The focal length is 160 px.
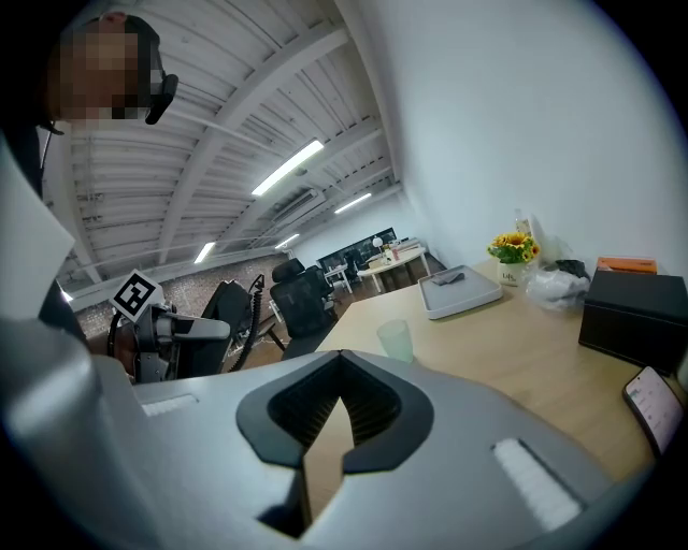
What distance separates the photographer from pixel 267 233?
4.636 meters

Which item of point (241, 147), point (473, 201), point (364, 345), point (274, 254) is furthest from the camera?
point (274, 254)

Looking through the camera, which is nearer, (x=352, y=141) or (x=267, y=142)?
(x=267, y=142)

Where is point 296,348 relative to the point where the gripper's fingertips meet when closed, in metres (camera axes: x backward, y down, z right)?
(-1.195, 0.627, -0.412)

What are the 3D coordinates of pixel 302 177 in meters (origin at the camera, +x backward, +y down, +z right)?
(-2.746, -1.747, -0.781)

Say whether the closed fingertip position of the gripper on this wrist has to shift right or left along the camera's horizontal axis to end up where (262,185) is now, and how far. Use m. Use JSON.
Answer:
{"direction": "left", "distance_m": 1.105}

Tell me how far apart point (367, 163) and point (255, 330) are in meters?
4.703

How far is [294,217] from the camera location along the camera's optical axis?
4.296 meters

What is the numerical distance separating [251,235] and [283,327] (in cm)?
291.0

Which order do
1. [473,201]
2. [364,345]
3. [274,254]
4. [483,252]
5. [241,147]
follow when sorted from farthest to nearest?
[274,254] > [241,147] > [483,252] > [473,201] > [364,345]

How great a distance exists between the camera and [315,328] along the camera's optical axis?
1505mm

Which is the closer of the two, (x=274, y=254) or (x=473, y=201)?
(x=473, y=201)

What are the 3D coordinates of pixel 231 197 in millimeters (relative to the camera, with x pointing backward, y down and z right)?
(-2684, -1470, -2243)

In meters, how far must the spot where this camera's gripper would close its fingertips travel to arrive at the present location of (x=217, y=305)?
0.216

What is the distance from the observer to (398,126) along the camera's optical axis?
1.654m

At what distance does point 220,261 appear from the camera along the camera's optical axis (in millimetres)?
4141

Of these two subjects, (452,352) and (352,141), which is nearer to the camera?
(452,352)

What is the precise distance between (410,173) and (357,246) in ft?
8.673

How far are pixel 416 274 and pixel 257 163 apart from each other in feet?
12.164

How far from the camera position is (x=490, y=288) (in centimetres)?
43.3

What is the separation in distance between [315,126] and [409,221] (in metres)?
3.617

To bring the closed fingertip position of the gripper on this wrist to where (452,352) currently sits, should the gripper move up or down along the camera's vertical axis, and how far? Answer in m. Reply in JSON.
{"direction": "down", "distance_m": 0.141}

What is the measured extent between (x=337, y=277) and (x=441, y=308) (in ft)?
14.906

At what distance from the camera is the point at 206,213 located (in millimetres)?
2663

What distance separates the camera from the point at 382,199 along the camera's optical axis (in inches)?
184.69

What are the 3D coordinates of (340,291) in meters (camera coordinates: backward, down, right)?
(-4.883, 0.637, -0.122)

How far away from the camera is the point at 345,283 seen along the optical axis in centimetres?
491.6
